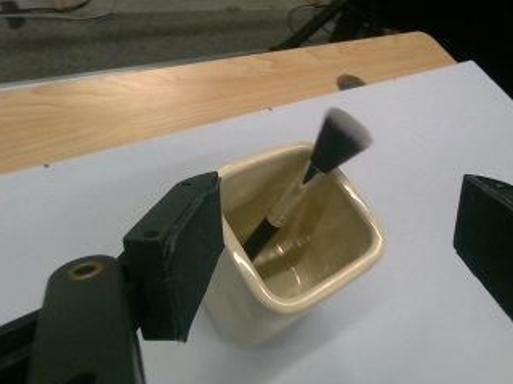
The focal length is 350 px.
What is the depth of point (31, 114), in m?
0.301
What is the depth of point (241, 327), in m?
0.191
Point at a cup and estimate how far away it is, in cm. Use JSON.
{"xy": [324, 248], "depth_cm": 23.3}
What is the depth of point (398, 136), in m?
0.411
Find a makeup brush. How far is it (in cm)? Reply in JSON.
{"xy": [343, 140], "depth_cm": 17.1}
